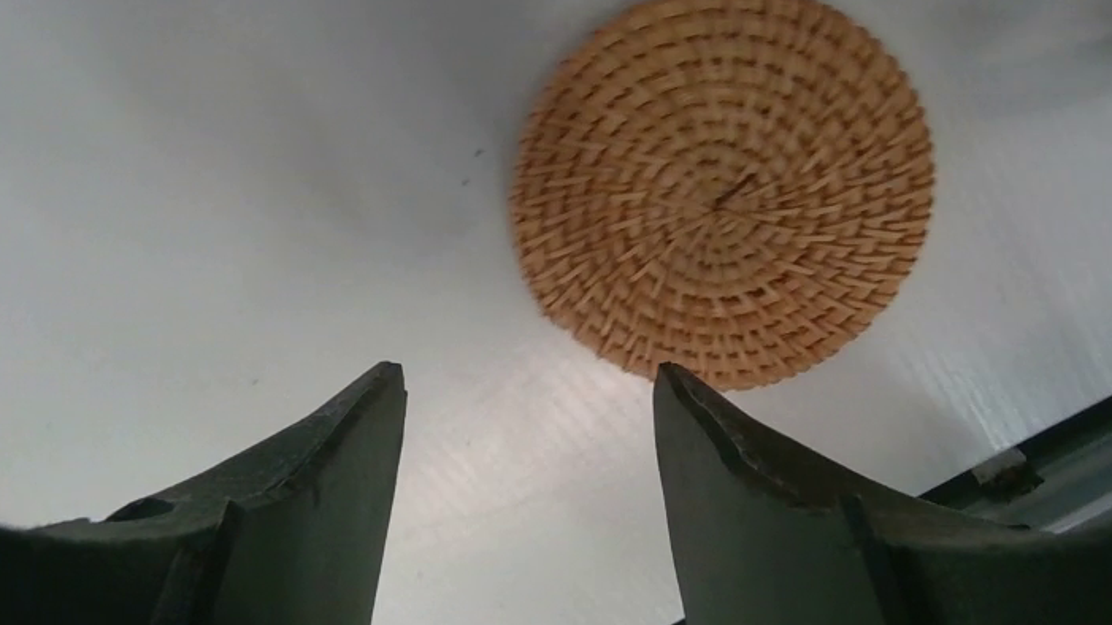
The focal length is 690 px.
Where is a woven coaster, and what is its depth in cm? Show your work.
Location: (725, 181)
Edge pixels: (520, 150), (927, 218)
Size in pixels = √((927 - 520)² + (218 - 150)²) = 413 px
Physical size ≈ 9.7 cm
Depth = focal length · physical size / size in pixels = 690 · 9.7 / 413 = 16.2 cm
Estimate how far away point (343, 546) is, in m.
0.100
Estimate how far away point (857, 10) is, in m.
0.150
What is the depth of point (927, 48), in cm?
15.2
